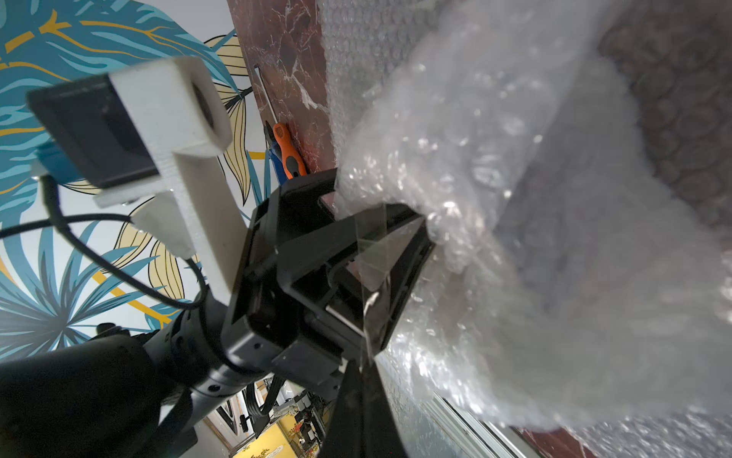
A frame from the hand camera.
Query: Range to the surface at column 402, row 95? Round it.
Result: 7 centimeters.
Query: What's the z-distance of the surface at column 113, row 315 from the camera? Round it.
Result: 53 centimeters.
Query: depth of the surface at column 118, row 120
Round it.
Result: 8 centimeters.
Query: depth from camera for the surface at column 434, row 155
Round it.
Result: 6 centimeters.
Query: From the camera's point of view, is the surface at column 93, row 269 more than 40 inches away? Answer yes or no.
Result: No.
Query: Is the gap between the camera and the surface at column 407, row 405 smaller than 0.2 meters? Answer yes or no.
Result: No.
